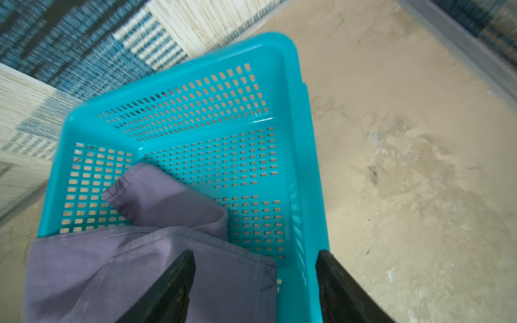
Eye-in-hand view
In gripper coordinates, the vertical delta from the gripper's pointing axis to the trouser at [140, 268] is 0.10 m down.
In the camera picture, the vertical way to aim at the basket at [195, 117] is up.
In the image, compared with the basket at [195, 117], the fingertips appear lower.
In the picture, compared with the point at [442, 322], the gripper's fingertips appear higher.
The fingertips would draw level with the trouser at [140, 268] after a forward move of 0.07 m.
